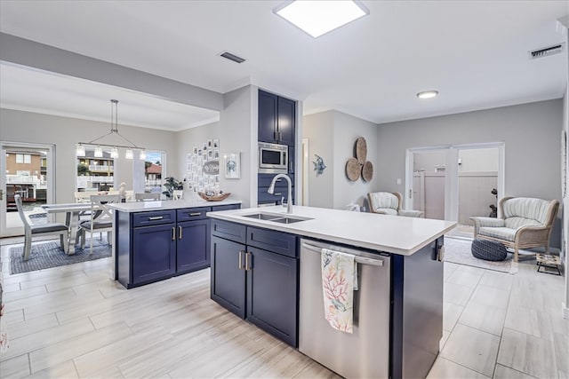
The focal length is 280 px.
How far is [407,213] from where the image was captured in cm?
563

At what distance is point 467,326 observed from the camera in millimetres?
2332

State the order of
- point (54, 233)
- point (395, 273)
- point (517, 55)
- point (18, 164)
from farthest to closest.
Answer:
point (18, 164), point (54, 233), point (517, 55), point (395, 273)

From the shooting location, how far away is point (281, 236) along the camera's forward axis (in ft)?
6.49

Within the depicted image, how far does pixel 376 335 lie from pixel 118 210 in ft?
9.90

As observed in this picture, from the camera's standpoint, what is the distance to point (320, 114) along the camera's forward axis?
5.66m

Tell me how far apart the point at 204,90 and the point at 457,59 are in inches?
132

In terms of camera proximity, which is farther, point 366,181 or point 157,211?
point 366,181

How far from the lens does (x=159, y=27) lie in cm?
262

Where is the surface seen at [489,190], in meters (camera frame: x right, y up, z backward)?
(3.96, -0.02, -5.38)

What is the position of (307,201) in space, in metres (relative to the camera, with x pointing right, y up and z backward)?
(0.47, -0.24, -5.80)

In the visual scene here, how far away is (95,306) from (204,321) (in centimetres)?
113

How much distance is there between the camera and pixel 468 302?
9.16 ft

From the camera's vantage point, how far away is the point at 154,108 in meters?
5.62

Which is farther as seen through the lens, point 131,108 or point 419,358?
point 131,108

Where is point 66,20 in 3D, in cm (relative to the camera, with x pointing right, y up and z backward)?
(-196, 152, -250)

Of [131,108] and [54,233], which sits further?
[131,108]

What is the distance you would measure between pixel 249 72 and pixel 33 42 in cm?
224

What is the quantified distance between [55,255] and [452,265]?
595 centimetres

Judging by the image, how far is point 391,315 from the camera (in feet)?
4.71

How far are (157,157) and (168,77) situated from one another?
444 cm

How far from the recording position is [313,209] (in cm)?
295

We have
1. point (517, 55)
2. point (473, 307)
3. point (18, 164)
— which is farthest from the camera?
point (18, 164)
